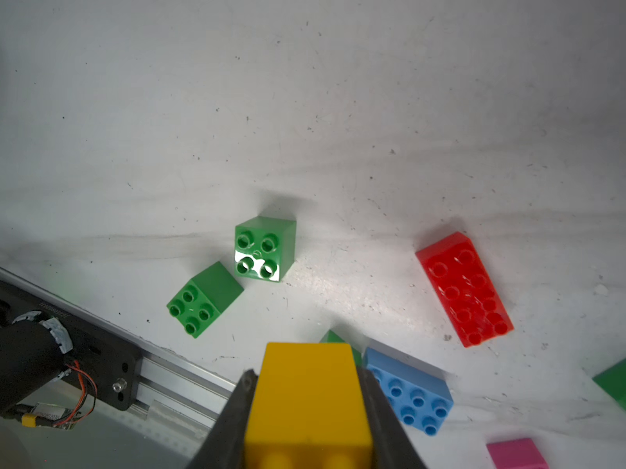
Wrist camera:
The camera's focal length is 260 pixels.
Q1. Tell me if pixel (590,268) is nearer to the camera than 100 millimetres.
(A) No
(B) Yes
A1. A

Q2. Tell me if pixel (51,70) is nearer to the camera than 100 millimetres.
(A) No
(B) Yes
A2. A

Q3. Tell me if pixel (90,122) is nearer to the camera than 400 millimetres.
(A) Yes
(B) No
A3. A

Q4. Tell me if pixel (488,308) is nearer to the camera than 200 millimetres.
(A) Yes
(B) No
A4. A

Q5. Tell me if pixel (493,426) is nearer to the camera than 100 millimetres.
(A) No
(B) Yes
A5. A

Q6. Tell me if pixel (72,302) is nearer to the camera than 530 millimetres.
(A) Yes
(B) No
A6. A

